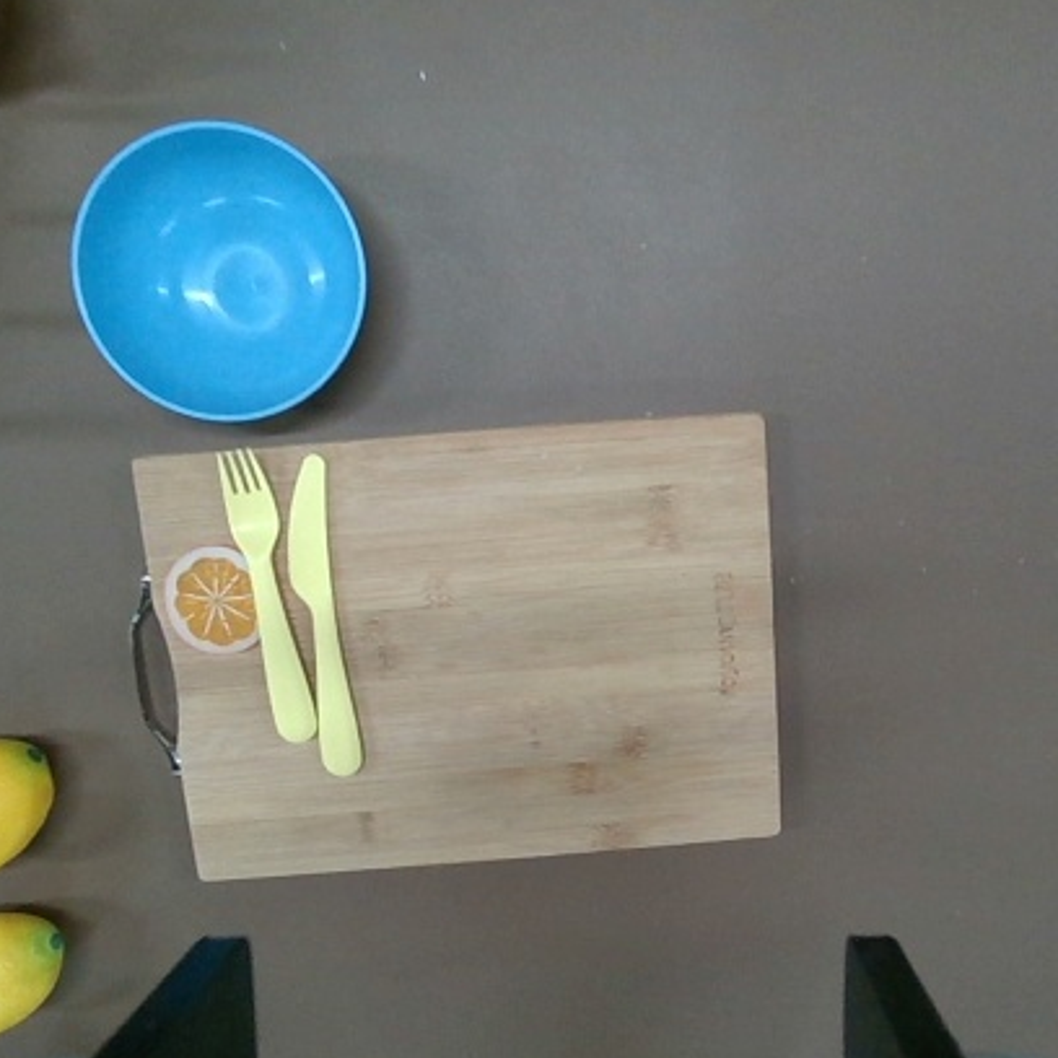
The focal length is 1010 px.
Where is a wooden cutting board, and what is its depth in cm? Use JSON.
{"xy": [558, 587], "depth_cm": 53.4}
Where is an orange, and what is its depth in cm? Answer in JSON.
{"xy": [211, 600], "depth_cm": 52.7}
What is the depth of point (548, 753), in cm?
55.1
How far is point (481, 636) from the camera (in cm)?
53.7
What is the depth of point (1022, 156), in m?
0.522
